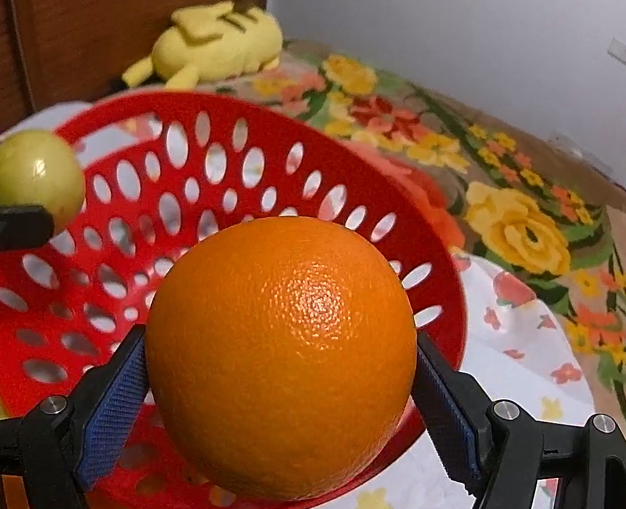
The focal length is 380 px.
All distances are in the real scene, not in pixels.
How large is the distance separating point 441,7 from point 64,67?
168.5cm

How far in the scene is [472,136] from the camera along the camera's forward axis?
1.020 m

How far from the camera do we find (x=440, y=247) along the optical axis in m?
0.184

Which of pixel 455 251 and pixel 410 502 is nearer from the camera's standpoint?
pixel 410 502

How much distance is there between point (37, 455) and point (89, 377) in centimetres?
3.0

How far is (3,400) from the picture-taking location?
0.317 ft

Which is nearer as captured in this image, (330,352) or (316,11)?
(330,352)

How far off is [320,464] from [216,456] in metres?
0.024

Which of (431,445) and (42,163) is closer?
(42,163)

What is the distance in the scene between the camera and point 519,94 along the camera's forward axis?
1.582 meters

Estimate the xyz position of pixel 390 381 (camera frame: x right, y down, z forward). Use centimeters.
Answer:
(2.0, 3.2, 8.8)

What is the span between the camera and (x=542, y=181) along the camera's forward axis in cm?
94.4

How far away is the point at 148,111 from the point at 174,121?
0.021 meters

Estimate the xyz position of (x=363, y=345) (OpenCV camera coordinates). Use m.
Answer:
(0.012, 0.021, 0.084)

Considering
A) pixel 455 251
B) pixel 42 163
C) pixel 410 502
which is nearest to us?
pixel 42 163

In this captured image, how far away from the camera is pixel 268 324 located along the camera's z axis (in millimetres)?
80

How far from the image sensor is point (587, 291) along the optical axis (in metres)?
0.697

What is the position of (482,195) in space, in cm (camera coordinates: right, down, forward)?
(42.1, -13.7, 85.0)

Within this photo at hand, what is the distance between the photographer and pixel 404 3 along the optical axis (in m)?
1.560

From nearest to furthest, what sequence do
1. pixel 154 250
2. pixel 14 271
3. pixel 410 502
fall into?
1. pixel 14 271
2. pixel 410 502
3. pixel 154 250

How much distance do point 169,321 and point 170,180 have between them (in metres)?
0.184

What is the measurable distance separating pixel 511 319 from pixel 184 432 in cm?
50.6

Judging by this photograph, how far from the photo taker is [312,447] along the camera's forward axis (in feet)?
0.251
